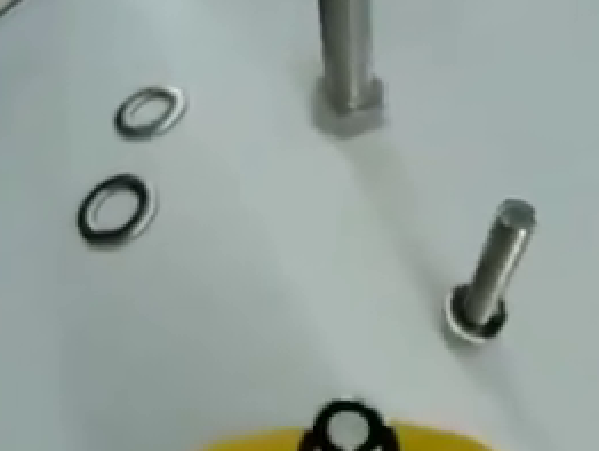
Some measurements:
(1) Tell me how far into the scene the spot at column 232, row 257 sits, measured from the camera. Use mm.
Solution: 172
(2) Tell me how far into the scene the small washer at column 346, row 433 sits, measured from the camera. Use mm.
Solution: 130
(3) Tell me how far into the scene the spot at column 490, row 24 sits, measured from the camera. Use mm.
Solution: 239
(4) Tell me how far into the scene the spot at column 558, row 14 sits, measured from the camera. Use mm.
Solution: 242
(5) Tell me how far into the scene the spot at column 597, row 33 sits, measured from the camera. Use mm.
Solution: 230
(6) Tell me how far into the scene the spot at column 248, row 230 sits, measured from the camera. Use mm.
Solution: 178
